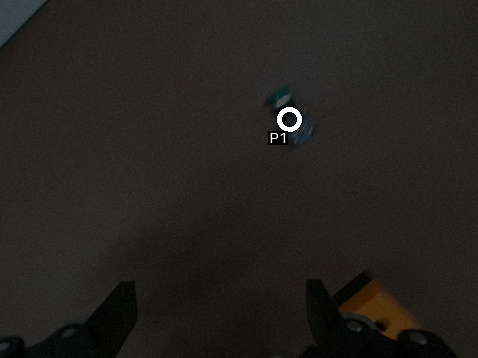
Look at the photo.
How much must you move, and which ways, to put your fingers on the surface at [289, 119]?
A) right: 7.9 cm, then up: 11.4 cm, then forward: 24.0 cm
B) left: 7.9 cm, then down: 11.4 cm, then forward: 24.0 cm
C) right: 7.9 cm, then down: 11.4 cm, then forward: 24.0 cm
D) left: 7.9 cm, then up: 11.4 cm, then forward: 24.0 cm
A
